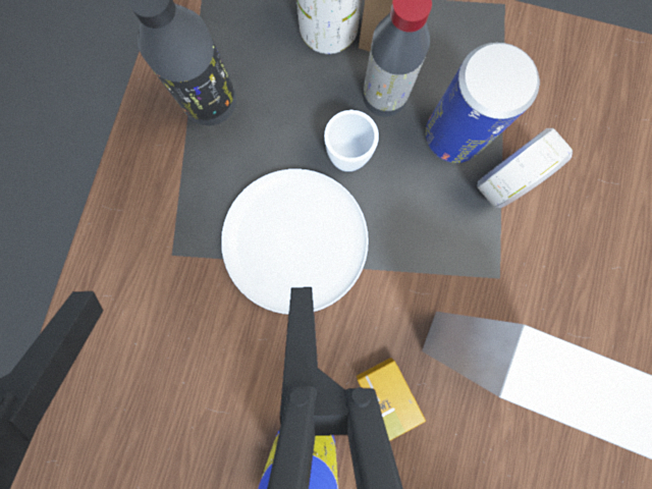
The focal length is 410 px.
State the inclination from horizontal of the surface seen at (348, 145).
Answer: 0°.
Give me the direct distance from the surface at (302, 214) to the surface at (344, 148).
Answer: 8.6 cm.
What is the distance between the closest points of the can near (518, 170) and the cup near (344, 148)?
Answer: 10.9 cm.
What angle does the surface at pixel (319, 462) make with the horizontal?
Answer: 89°.
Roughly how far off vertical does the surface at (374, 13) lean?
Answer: 0°.
